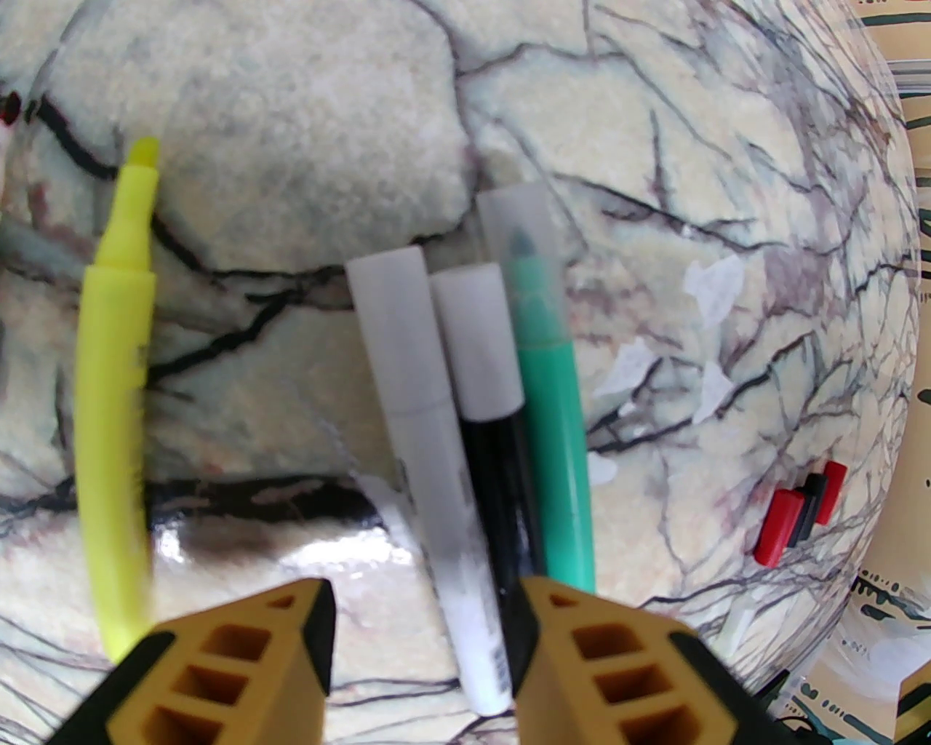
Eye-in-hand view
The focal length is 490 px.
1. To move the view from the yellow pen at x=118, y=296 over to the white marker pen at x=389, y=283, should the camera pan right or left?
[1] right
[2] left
1
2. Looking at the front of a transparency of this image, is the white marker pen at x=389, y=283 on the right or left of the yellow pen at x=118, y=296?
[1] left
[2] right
2
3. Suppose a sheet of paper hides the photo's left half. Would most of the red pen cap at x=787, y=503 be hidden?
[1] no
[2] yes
1
